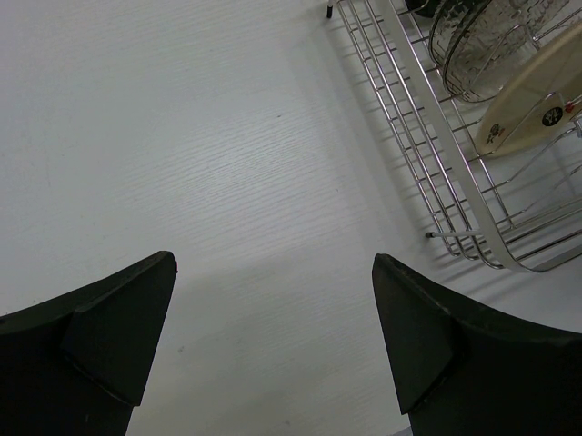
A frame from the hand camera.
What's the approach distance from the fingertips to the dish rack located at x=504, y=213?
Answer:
13.8 centimeters
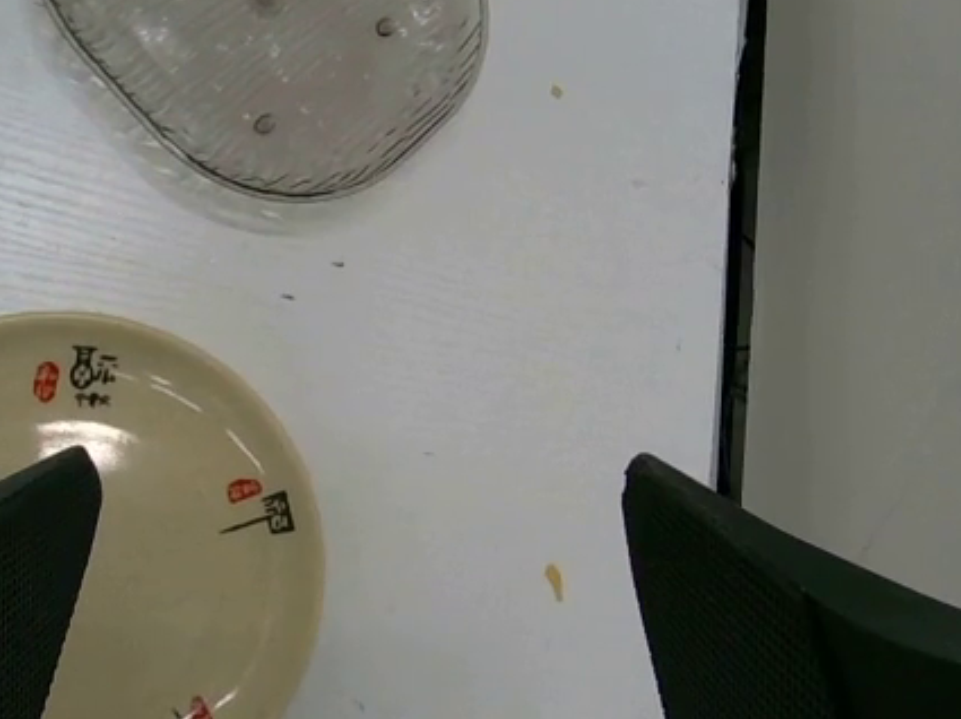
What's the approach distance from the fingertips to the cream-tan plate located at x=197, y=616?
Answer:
3.4 centimeters
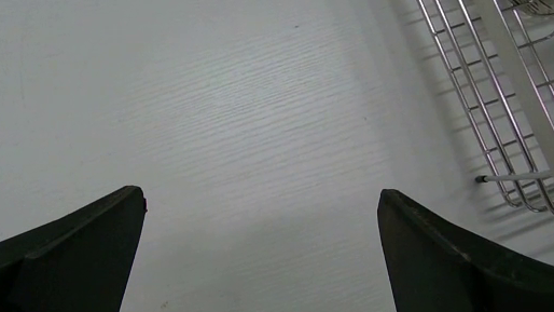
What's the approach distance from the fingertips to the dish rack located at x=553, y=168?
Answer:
4.3 centimeters
